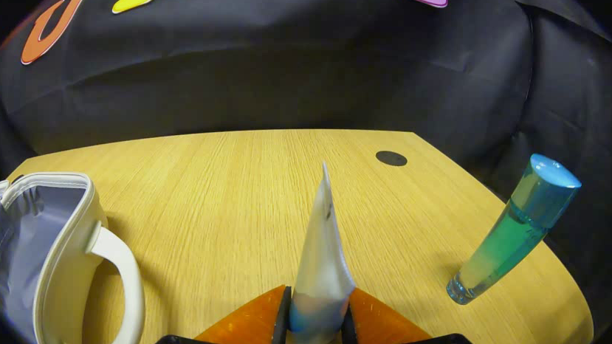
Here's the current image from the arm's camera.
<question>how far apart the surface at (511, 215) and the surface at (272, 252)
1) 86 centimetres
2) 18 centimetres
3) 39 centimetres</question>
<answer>2) 18 centimetres</answer>
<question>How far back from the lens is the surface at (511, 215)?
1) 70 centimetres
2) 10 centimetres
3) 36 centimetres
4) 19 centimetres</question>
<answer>2) 10 centimetres</answer>
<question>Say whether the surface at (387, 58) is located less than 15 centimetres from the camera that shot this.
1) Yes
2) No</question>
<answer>2) No</answer>
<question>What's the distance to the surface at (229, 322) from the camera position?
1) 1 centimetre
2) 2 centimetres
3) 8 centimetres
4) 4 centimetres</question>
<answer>3) 8 centimetres</answer>
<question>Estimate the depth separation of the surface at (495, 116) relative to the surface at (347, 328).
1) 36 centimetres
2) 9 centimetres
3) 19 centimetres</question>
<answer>1) 36 centimetres</answer>
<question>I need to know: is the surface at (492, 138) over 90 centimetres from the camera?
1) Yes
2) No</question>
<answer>2) No</answer>
